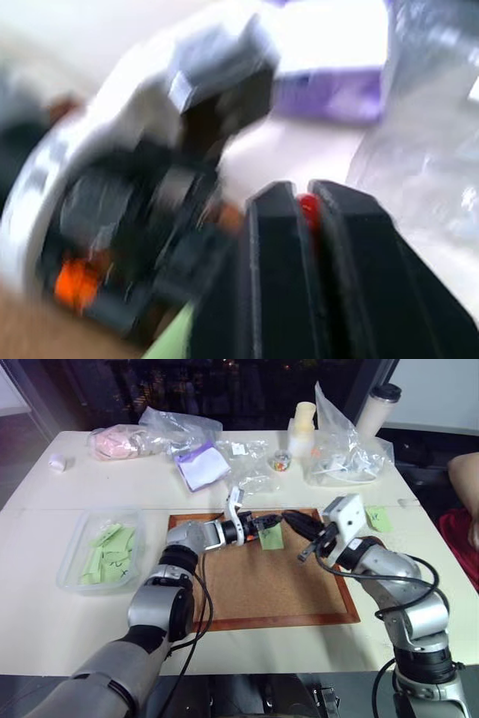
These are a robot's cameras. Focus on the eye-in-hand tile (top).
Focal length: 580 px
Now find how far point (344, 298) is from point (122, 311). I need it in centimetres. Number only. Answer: 10.9
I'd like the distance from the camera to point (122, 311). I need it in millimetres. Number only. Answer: 165
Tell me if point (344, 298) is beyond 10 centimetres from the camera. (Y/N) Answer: N
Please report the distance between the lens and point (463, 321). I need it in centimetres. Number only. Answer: 6.6
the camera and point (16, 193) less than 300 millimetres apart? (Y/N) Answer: Y
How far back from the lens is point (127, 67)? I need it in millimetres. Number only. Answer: 191
